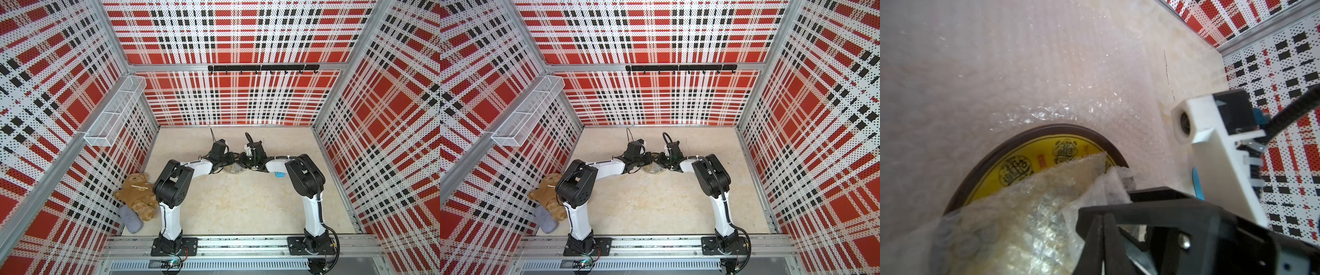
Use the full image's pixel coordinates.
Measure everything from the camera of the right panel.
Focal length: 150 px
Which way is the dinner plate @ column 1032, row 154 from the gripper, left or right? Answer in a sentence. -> Measured against the claw, the dinner plate @ column 1032, row 154 lies left.
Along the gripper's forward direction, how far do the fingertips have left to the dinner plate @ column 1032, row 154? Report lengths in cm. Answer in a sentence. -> The approach-axis offset between the TCP and the dinner plate @ column 1032, row 154 is 4.0 centimetres.
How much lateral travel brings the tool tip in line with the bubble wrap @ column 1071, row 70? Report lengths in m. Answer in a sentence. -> For the fingers to line up with the bubble wrap @ column 1071, row 70, the hand should shift 0.031 metres left.
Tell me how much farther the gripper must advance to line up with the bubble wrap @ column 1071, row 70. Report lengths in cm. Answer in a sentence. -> The bubble wrap @ column 1071, row 70 lies ahead of the gripper tips, along the gripper axis, by 11.0 centimetres.
